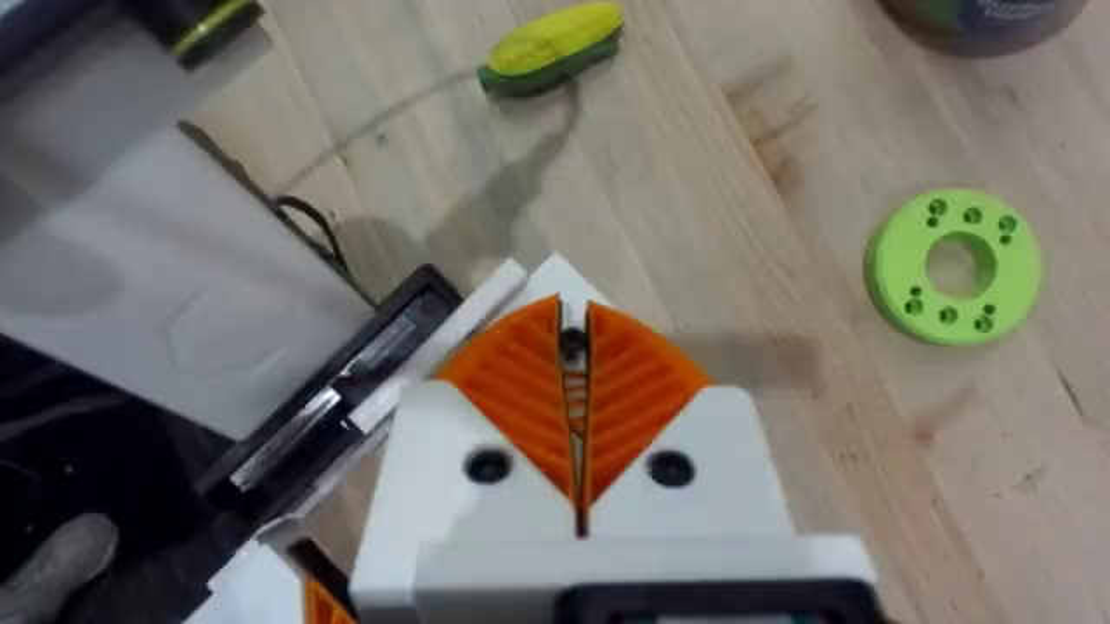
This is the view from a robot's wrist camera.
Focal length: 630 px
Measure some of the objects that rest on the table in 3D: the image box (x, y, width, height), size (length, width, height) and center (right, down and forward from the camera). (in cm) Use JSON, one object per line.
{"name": "green plastic ring", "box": [865, 187, 177, 158], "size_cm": [9.0, 8.6, 2.0], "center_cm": [22.0, -2.4, 35.5]}

